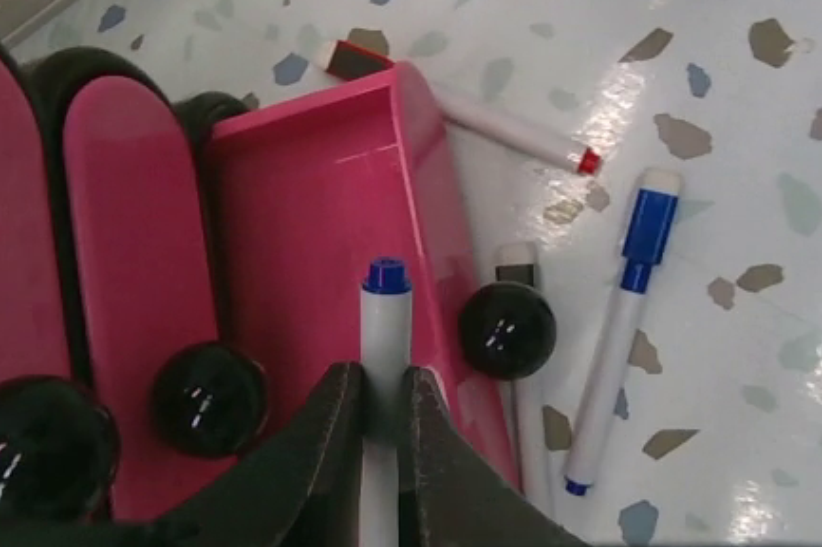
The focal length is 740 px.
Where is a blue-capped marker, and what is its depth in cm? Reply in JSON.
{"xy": [659, 190], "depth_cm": 24.3}
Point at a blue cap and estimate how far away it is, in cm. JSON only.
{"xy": [388, 276], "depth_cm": 13.8}
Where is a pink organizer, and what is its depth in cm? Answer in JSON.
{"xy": [329, 181], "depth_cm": 26.8}
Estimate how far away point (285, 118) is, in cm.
24.1
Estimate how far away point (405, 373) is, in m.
0.141
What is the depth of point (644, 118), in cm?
24.7
